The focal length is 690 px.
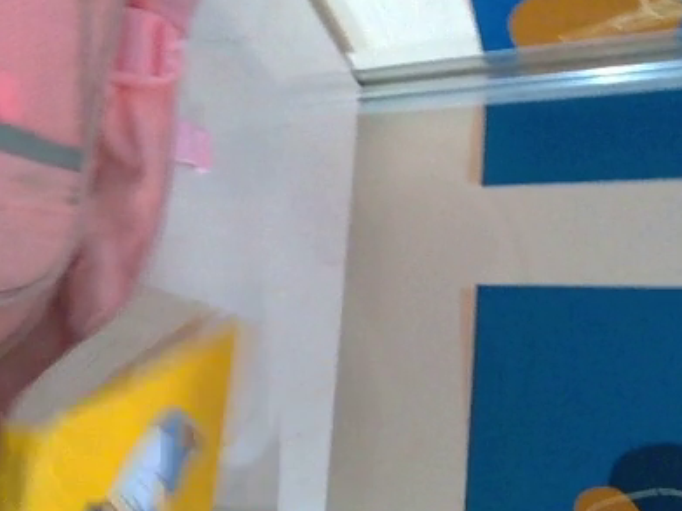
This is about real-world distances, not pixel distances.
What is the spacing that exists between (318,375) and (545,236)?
287mm

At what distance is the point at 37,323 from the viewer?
24.7 cm

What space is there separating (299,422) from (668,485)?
35.1 cm

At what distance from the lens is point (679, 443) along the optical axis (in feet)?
2.140

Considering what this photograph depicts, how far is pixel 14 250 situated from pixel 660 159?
2.222 feet

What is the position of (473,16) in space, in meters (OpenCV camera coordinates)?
(0.130, -0.236, 0.711)

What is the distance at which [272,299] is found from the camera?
553 millimetres

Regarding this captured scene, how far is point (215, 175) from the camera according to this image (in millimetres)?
465

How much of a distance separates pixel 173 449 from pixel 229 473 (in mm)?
220

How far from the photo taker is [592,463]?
66.8 cm

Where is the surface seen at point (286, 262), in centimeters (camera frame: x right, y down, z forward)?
(-4.6, 0.6, 57.7)

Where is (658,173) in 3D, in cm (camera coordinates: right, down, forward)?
(32.0, -8.2, 72.6)

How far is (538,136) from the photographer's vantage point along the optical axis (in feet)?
2.538

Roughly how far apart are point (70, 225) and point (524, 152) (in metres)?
0.617

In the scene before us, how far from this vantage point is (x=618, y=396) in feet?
2.226

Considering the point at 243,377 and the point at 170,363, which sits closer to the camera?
the point at 170,363

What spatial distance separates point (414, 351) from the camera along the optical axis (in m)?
0.747

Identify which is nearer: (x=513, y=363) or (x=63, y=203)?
(x=63, y=203)

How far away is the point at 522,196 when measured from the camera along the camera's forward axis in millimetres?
761

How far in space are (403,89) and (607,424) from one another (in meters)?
0.425

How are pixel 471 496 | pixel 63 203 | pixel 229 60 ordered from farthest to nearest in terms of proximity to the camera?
pixel 471 496 → pixel 229 60 → pixel 63 203

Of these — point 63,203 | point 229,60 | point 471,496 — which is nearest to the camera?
point 63,203

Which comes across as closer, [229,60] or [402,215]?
[229,60]
